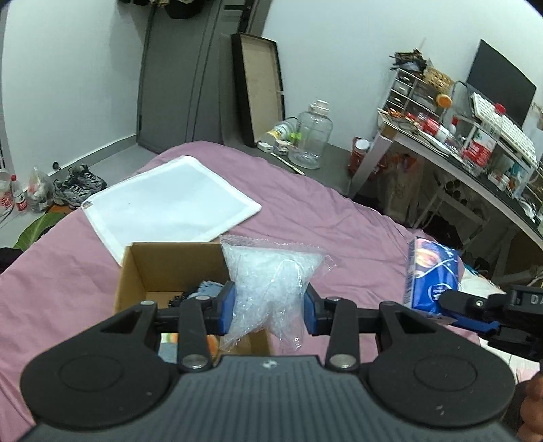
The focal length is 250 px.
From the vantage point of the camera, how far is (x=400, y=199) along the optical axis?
891mm

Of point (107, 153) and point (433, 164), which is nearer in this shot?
point (433, 164)

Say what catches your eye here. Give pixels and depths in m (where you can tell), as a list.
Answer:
- purple bedsheet (322, 218): 0.555 m
- clear jar (311, 136)
- leaning framed board (258, 85): 0.850 m
- cluttered desk (458, 150)
- open cardboard box (136, 272): 0.285 m
- white folded cloth (170, 207): 0.459 m

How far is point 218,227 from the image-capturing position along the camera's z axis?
1.479ft

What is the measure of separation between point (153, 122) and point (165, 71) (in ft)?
1.17

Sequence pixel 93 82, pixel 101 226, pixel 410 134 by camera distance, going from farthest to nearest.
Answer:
1. pixel 93 82
2. pixel 410 134
3. pixel 101 226

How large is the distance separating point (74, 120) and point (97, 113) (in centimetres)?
16.1

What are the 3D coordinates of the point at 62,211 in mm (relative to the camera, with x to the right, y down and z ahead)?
(-975, -74, 902)

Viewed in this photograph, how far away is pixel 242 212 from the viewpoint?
0.50 metres

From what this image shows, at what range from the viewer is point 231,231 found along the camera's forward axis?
1.492 ft

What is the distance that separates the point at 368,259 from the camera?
473 mm

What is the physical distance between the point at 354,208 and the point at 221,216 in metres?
0.32

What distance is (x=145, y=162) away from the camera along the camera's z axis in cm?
139.0

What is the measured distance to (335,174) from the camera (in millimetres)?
824

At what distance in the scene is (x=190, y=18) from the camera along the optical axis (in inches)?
37.22

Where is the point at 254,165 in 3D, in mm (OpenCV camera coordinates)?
(-37, -162, 650)

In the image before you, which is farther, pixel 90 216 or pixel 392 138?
pixel 392 138

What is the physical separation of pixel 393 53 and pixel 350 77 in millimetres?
224
